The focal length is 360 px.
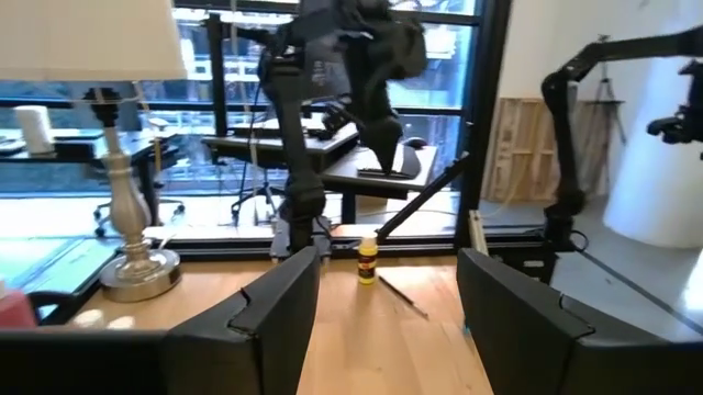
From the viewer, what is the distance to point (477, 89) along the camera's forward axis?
0.68 metres

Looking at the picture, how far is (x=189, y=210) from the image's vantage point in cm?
305.6

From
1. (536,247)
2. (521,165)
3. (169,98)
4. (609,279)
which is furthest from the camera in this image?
(521,165)

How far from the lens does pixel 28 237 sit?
2.52 meters

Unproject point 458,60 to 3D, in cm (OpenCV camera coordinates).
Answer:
(100.7, -136.2, 343.6)

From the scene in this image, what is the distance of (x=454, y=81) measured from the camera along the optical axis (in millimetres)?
3506

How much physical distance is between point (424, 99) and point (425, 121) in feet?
0.79

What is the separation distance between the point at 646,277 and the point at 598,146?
1571 millimetres

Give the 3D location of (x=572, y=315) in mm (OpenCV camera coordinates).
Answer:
(40, 21, 65)

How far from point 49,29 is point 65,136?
1.91 metres

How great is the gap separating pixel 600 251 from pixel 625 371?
323.4cm

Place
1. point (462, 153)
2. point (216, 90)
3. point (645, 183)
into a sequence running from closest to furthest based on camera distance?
1. point (462, 153)
2. point (216, 90)
3. point (645, 183)

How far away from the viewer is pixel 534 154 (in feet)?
11.51

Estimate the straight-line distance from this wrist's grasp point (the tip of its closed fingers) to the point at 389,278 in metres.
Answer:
0.62

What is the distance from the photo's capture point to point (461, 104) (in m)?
3.59

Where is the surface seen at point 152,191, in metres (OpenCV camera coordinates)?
(-1.228, -0.058, 2.141)

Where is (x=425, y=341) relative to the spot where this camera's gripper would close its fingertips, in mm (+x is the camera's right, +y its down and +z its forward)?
(99, 198, 436)

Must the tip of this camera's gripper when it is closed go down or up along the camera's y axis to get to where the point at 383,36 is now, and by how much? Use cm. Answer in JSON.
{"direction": "up", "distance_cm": 23.6}

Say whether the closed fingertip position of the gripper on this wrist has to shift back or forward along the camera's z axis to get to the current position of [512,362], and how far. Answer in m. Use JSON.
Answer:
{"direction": "back", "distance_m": 0.034}

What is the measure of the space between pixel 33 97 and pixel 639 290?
4659 millimetres

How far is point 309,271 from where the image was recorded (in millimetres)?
89

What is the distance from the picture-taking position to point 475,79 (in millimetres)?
693

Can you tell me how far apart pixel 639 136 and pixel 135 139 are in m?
3.79

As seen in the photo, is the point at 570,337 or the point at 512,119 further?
the point at 512,119

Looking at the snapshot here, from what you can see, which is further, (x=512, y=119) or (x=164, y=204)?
(x=512, y=119)

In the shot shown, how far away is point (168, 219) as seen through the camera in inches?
109.31

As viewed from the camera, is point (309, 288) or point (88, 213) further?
point (88, 213)
